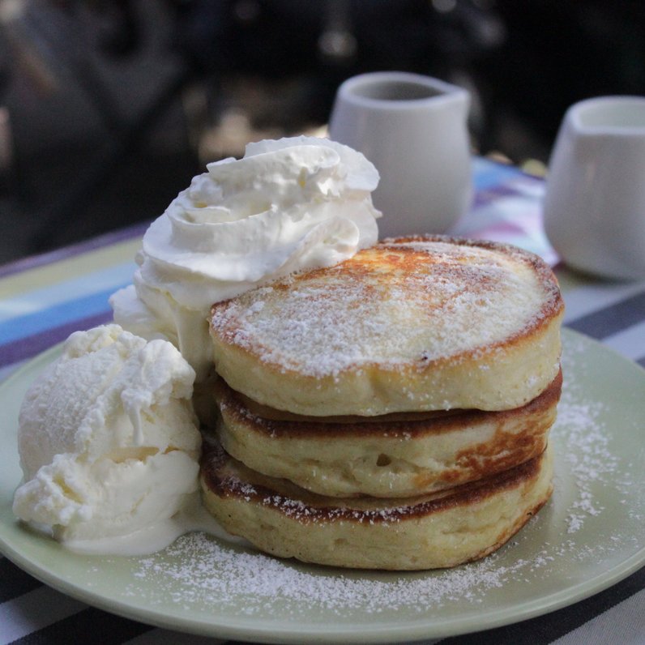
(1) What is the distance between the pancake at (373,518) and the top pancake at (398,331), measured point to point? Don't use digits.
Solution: Five centimetres.
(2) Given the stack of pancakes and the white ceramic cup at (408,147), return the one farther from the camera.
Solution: The white ceramic cup.
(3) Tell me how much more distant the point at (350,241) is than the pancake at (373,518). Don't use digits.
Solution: Six centimetres.
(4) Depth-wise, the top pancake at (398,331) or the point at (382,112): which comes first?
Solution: The top pancake at (398,331).
